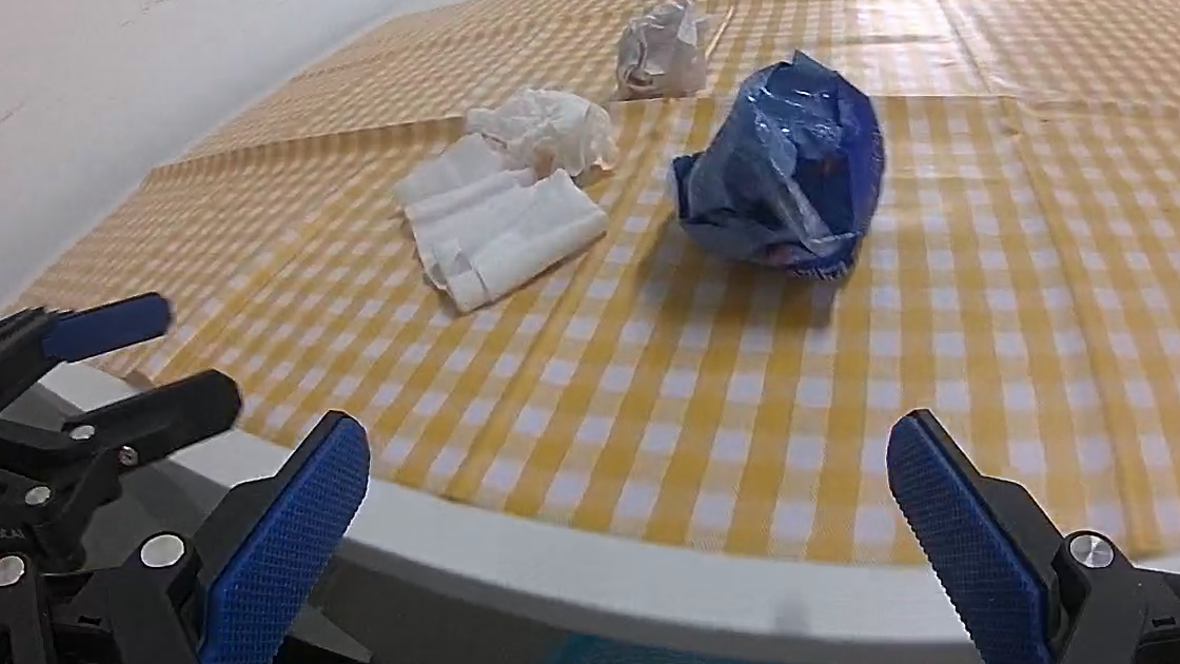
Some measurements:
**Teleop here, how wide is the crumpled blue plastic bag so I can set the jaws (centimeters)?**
It's about 6.1 centimeters across.

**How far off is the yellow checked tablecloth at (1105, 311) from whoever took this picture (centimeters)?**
17.8 centimeters or so.

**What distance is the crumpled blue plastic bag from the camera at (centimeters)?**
Somewhere near 20.3 centimeters.

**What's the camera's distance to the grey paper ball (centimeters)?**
Close to 38.7 centimeters.

